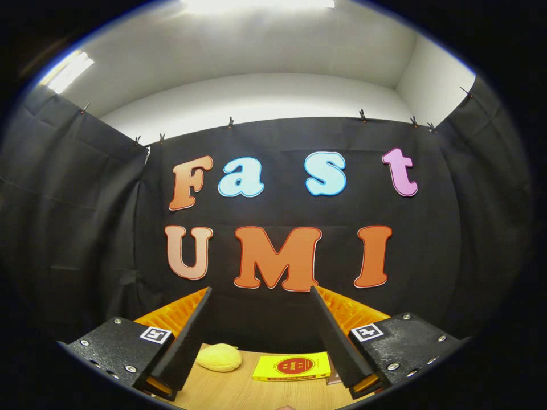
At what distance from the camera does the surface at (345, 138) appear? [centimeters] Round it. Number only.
81

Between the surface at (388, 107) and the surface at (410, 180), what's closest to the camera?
surface at (410, 180)

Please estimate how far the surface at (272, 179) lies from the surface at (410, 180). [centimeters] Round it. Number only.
65

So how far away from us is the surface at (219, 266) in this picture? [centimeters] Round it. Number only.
76

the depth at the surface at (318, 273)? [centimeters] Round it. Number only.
67

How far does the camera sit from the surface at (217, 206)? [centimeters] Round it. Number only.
85

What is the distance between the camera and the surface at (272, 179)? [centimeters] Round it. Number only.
83

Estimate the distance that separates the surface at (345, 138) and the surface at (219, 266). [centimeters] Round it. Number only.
91

